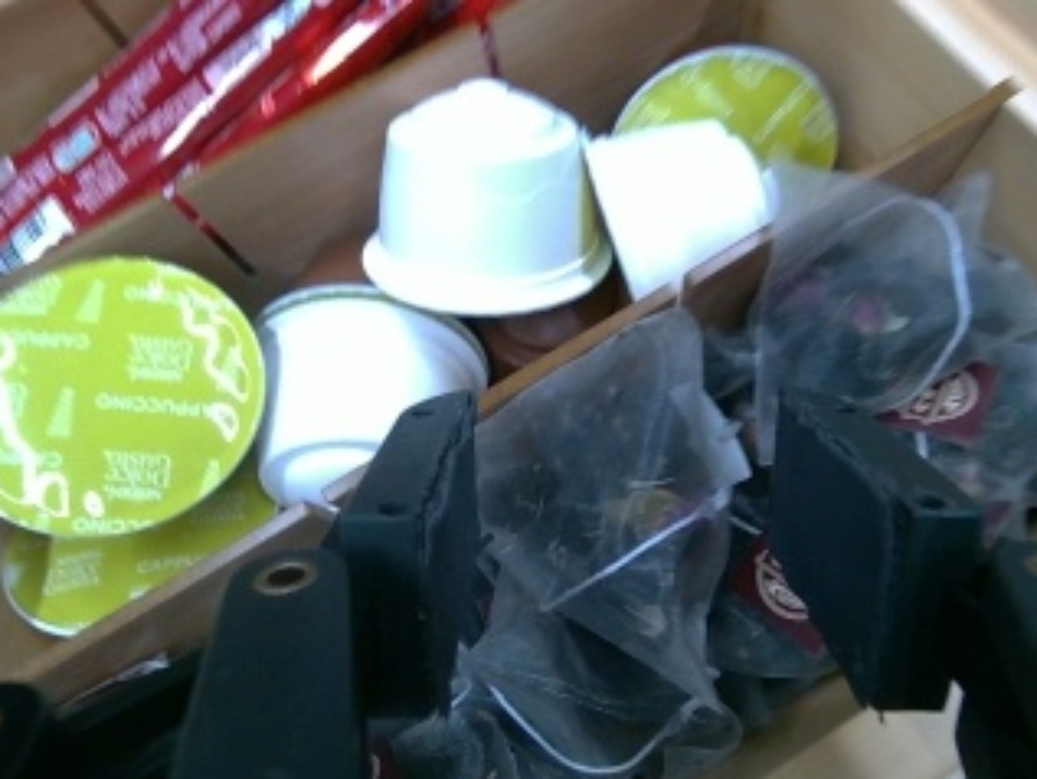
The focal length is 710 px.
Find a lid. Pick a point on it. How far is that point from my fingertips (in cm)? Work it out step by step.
Where the fingertips would meet: pixel (620, 434), depth: about 11.2 cm
Lid: pixel (99, 378), depth: about 12.7 cm
Ahead = object depth - fingertip depth = 12.7 - 11.2 = 1.5 cm
Right of the fingertips: about -9.2 cm
Down from the fingertips: about -0.9 cm
Distance = sqrt(ahead^2 + right^2 + down^2) = sqrt(1.5^2 + (-9.2)^2 + (-0.9)^2) = 9.4 cm
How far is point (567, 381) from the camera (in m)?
0.115
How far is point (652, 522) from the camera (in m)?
0.108
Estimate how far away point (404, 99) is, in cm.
14.2
